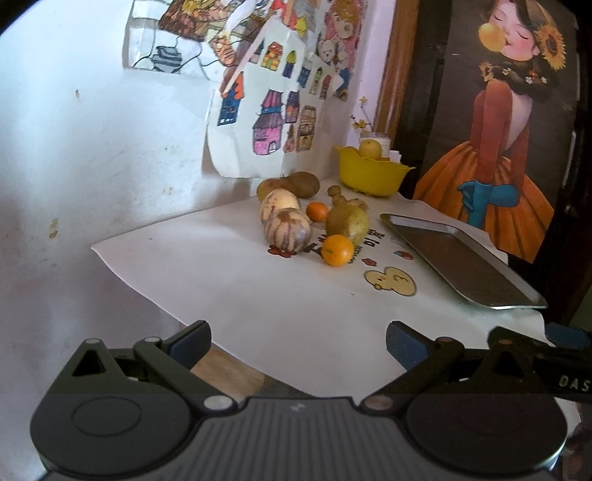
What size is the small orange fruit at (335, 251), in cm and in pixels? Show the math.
Physical span: about 3.4 cm
Edges: (325, 262), (348, 239)
Span in pixels = sqrt((348 - 325)^2 + (262 - 239)^2) = 33 px
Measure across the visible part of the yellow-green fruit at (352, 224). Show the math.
Physical span: about 5.2 cm
Edges: (327, 215), (367, 230)
Span in pixels = sqrt((367 - 327)^2 + (230 - 215)^2) = 43 px
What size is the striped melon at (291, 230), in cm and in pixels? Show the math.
Physical span: about 4.9 cm
Edges: (269, 217), (308, 241)
Span in pixels = sqrt((308 - 269)^2 + (241 - 217)^2) = 46 px
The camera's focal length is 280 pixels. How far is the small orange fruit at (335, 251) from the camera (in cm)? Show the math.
Distance = focal length * physical span / span in pixels = 280 * 3.4 / 33 = 28.8 cm
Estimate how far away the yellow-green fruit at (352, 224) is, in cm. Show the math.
Distance = focal length * physical span / span in pixels = 280 * 5.2 / 43 = 33.9 cm
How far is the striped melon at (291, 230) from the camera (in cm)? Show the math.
Distance = focal length * physical span / span in pixels = 280 * 4.9 / 46 = 29.8 cm
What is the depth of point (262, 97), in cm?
36.4
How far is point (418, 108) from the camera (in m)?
0.834
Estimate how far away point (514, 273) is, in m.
0.353
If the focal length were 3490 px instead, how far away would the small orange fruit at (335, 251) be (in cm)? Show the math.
Distance = focal length * physical span / span in pixels = 3490 * 3.4 / 33 = 359.6 cm
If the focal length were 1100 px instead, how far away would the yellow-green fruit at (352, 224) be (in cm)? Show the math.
Distance = focal length * physical span / span in pixels = 1100 * 5.2 / 43 = 133.0 cm
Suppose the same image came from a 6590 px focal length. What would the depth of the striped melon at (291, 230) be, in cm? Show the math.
Distance = focal length * physical span / span in pixels = 6590 * 4.9 / 46 = 702.0 cm
